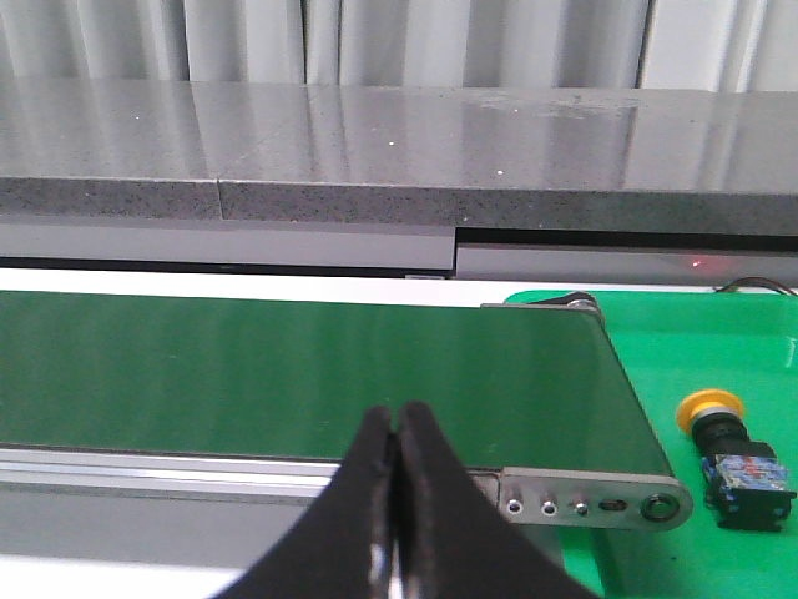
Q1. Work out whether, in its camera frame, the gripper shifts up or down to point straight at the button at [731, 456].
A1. Direction: down.

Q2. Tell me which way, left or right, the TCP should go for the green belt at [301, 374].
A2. Going by the photo, left.

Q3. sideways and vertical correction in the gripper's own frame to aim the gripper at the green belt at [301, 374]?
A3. Move 0.056 m to the left and 0.094 m down.

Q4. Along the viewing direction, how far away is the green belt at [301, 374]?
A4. It's roughly 0.338 m from the lens.

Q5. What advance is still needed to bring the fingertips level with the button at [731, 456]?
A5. That'd be 0.185 m.

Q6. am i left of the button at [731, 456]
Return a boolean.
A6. true

